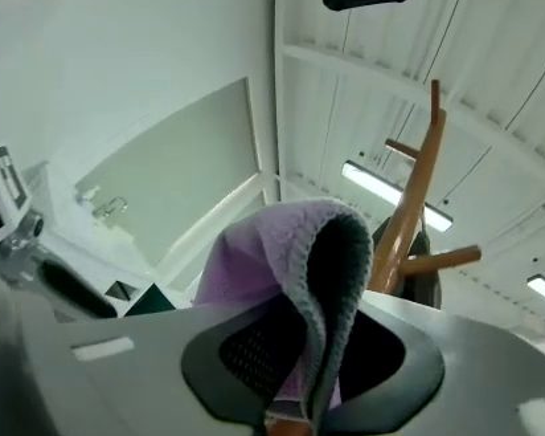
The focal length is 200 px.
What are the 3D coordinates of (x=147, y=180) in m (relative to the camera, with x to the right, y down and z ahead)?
(-1.084, -0.285, 1.635)

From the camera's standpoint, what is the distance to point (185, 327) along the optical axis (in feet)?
0.265

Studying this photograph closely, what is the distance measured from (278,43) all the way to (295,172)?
6.027 feet

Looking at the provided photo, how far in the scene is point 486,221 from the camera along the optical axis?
1.264 metres

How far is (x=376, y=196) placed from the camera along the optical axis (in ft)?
7.055

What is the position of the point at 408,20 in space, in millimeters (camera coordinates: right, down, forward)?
(817, -1287, 718)

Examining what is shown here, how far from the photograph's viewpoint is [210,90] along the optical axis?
1.438 metres

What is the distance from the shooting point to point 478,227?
4.495ft

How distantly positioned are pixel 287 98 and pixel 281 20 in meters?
0.782

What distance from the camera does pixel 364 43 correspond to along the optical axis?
1.044m

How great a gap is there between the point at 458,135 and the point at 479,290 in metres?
2.384

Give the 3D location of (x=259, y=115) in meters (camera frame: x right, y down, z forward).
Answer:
(-0.174, -1.117, 2.064)

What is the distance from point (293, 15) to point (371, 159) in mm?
1565

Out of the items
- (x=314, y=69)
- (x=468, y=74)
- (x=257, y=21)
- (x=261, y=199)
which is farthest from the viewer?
(x=261, y=199)

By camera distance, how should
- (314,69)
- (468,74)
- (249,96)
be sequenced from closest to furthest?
(468,74) → (314,69) → (249,96)

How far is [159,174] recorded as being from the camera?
169.1cm

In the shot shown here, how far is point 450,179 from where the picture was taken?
4.269 feet

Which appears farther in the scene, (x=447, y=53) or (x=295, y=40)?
(x=295, y=40)

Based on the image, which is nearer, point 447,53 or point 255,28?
point 447,53

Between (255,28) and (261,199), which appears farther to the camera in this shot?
(261,199)

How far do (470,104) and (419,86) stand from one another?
1.325 ft

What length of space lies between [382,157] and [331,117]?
2.191 ft

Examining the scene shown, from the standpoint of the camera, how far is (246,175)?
2.712 meters
